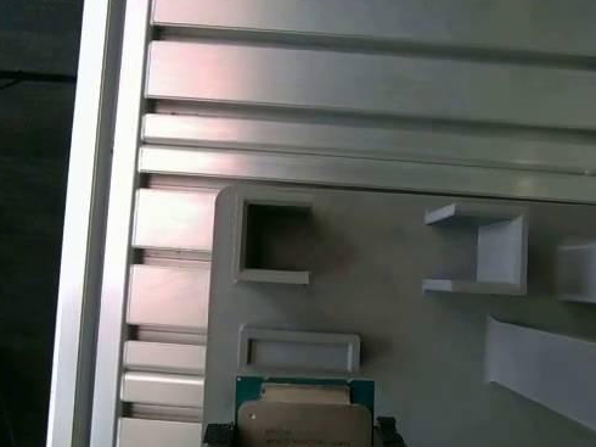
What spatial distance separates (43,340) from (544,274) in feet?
3.603

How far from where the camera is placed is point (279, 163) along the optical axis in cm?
25.7

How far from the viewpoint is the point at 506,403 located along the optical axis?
24.4 cm

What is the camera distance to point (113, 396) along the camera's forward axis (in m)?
0.242

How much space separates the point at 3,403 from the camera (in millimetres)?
1035

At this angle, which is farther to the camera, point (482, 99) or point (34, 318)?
point (34, 318)

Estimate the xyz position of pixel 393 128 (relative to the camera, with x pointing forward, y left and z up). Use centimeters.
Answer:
(26.3, -5.1, 5.0)

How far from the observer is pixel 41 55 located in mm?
1146

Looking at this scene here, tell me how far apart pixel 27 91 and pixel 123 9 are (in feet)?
3.399

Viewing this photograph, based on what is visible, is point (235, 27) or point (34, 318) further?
point (34, 318)

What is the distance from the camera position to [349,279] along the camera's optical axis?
0.806ft

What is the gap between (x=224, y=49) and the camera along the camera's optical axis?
26.1 cm

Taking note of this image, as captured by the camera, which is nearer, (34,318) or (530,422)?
(530,422)

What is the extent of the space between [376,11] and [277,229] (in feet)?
0.425

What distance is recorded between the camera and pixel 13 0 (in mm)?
1158

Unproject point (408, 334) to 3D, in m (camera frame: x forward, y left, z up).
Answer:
(0.244, -0.056, -0.056)

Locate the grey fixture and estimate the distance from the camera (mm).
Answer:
(421, 342), 244 mm

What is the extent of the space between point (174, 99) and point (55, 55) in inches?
42.61
